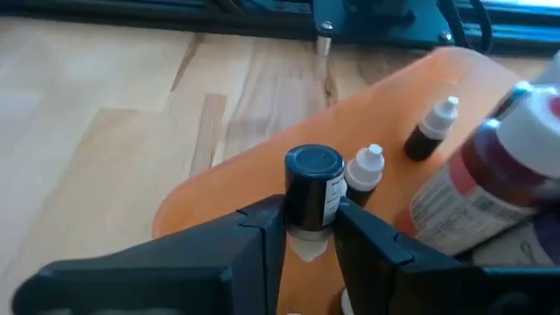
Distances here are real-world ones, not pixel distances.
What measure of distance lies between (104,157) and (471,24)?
12.84 inches

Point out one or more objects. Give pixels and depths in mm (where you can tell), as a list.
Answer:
- blue-capped food coloring bottle [311, 188]: 85 mm
- orange tray [263, 188]

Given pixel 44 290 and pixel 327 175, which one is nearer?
pixel 44 290

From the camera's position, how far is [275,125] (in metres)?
0.19

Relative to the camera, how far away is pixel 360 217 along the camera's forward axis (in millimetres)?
84

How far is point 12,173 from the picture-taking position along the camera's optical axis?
6.07 inches

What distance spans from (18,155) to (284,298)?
170mm

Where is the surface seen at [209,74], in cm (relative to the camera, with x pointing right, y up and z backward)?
(-5.7, 6.2, -21.1)

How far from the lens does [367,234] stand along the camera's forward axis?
0.237ft

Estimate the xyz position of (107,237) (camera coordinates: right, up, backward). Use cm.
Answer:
(-8.8, -3.9, -13.8)

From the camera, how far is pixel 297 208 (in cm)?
9.2

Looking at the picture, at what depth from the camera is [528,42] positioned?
0.26 meters

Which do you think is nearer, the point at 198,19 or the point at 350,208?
the point at 350,208

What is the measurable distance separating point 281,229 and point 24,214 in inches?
5.59

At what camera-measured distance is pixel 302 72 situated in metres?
0.22

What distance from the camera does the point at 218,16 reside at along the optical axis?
0.806 ft

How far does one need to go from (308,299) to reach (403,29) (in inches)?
8.87

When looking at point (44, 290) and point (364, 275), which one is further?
point (364, 275)
